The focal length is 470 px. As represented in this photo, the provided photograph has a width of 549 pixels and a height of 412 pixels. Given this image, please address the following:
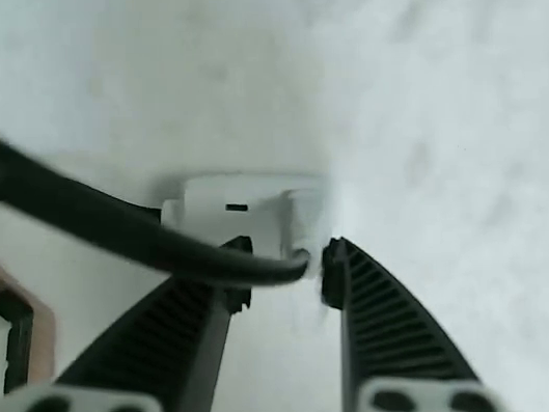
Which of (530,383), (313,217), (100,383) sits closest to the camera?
(100,383)

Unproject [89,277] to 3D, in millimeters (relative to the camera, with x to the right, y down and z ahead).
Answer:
(-65, 25, 168)

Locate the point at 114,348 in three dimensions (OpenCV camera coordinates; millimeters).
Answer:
(-30, 27, 90)

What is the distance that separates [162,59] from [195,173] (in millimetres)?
38

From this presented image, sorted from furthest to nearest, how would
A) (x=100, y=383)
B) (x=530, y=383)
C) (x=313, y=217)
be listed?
(x=530, y=383) > (x=313, y=217) > (x=100, y=383)

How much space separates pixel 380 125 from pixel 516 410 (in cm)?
10.7

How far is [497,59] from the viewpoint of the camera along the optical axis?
0.142m

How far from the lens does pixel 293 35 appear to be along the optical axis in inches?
5.75

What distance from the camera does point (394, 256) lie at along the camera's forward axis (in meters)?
0.157

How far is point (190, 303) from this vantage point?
0.105m

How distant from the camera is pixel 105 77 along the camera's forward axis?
0.153 meters

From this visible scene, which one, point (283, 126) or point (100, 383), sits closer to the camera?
point (100, 383)

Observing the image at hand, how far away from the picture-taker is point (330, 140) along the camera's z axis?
15.1cm

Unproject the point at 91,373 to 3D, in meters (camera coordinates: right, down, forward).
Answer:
(-0.032, 0.029, 0.083)

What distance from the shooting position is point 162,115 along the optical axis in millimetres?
154

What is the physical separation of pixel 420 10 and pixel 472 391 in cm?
10.9

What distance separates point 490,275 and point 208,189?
0.095 metres

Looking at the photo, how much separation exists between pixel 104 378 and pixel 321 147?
9.6cm

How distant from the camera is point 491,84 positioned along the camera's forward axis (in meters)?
0.144

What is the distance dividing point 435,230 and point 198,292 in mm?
84

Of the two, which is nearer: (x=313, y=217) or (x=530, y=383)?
(x=313, y=217)

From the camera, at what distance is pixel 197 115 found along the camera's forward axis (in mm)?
153
